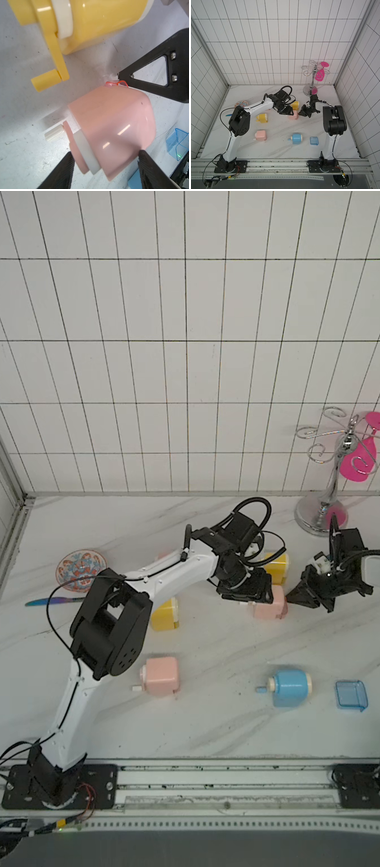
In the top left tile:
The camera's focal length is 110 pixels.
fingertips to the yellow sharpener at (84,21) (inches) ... 3.8
